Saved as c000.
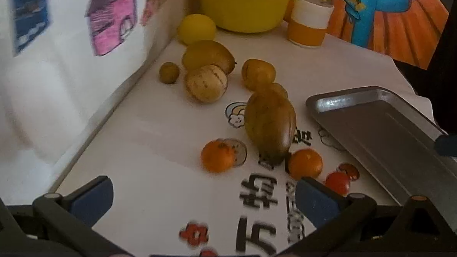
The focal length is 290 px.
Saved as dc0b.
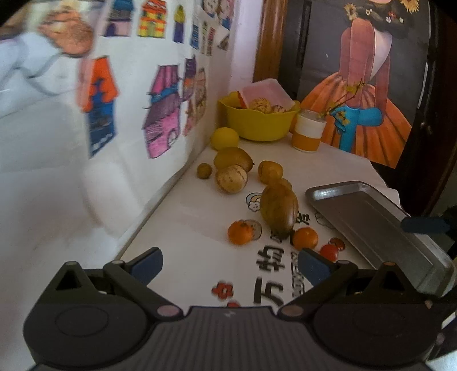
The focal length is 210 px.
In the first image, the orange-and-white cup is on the right.
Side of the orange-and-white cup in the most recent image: right.
